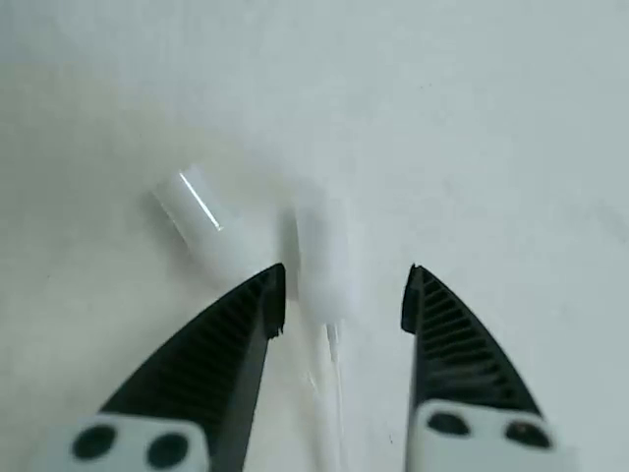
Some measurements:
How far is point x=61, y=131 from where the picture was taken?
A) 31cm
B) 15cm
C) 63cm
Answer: B
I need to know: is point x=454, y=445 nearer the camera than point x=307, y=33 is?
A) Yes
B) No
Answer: A
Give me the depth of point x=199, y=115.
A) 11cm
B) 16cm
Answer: B
